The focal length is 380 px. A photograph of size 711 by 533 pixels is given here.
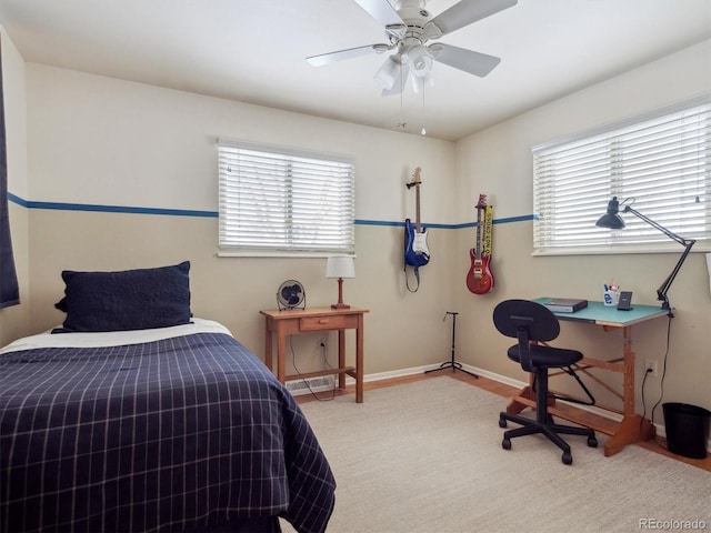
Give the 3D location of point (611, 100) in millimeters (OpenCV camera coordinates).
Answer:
(1837, -1191, 2691)

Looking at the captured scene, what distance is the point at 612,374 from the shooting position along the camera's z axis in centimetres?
268

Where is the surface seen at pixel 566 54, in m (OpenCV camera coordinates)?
(1.34, -1.34, 2.38)

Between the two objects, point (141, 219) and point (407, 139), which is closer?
point (141, 219)

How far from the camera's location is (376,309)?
3.62 metres

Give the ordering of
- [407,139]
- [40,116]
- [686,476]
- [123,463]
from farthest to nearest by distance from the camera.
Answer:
[407,139], [40,116], [686,476], [123,463]

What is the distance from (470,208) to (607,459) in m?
2.45

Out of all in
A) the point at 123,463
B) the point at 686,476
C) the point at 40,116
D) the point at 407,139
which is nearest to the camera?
the point at 123,463

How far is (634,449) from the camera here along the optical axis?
2.23 metres

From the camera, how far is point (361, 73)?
2611 mm

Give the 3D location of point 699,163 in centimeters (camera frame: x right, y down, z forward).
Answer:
(210, -63, 229)

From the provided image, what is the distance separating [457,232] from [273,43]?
257 centimetres

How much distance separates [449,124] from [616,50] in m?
1.46

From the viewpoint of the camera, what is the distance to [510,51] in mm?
2346

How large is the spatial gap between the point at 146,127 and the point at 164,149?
0.19m

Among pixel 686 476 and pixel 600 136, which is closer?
pixel 686 476

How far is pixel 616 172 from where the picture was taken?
8.87ft

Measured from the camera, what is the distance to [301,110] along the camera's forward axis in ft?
10.6

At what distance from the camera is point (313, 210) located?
3357mm

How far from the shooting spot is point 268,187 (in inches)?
125

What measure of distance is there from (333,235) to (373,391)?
143cm

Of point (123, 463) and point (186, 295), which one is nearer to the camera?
point (123, 463)

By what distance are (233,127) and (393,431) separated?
103 inches
